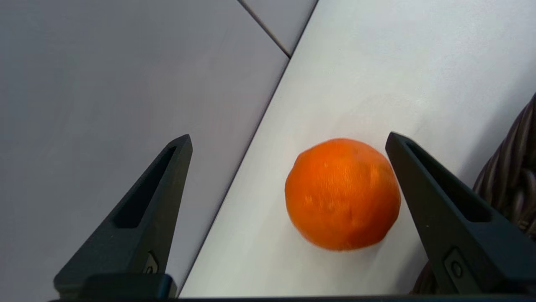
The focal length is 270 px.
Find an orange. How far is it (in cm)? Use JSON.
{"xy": [342, 194], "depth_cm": 14.7}
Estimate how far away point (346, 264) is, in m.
0.215
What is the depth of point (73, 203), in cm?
14.8
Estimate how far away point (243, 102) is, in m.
0.229
